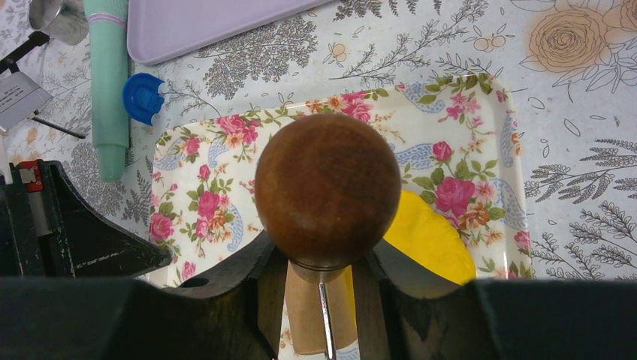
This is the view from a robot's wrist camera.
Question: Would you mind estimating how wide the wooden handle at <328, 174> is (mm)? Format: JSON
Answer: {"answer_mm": 36}

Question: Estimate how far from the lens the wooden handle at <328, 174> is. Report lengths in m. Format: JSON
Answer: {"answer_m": 0.074}

